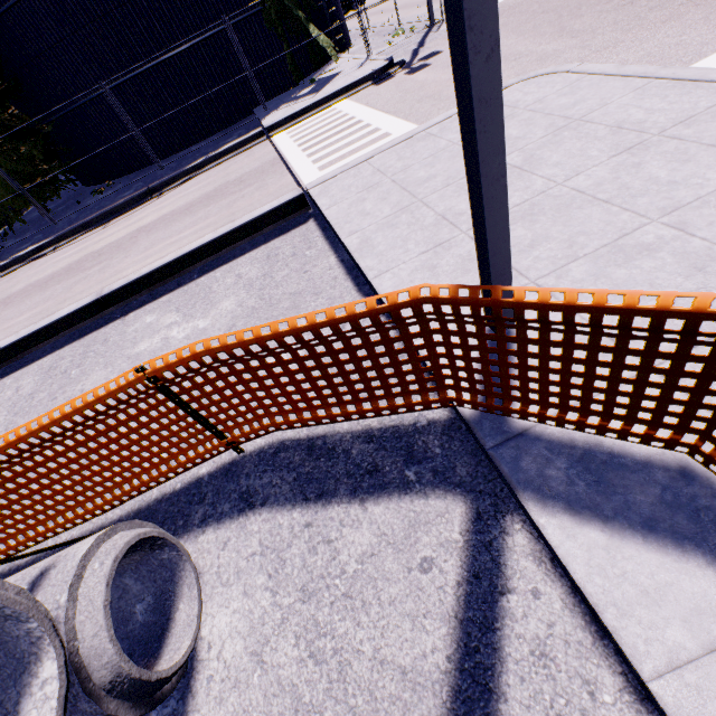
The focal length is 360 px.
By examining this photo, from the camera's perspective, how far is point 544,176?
444 centimetres

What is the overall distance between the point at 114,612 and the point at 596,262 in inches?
191

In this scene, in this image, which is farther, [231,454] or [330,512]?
[231,454]

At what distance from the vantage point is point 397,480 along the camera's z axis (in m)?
2.69

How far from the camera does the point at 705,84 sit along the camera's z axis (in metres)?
4.54

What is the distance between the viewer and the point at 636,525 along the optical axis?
75.5 inches

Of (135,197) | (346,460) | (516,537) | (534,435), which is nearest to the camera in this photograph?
(516,537)

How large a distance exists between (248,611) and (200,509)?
1.01 m

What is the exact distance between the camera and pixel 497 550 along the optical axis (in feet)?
7.16

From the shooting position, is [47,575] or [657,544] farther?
[47,575]

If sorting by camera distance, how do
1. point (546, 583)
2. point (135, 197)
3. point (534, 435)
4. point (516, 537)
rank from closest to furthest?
point (546, 583) < point (516, 537) < point (534, 435) < point (135, 197)

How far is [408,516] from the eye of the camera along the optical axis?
2.49 metres

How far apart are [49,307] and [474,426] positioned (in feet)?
34.1

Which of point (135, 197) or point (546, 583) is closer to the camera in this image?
point (546, 583)

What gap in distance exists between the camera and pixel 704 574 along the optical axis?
5.61ft

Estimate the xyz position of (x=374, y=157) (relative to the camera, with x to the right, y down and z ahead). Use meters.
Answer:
(0.31, -3.89, 6.93)

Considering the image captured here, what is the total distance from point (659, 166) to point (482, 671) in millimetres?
4877

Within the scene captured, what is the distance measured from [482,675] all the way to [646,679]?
28.2 inches

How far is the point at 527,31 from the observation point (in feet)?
32.8

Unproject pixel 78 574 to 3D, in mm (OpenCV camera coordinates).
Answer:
(-1547, 1200, 1984)

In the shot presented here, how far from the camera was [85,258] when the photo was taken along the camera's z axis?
409 inches

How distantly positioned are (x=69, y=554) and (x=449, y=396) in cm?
263

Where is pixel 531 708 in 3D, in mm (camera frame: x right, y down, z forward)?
(835, 1684, 1719)
